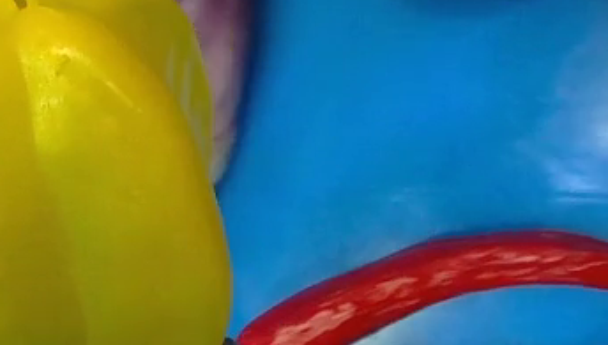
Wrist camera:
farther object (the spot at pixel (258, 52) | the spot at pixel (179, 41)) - the spot at pixel (258, 52)
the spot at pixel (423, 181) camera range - 28.7 centimeters
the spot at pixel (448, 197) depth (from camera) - 28.3 centimeters
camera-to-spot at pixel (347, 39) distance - 29.9 centimeters
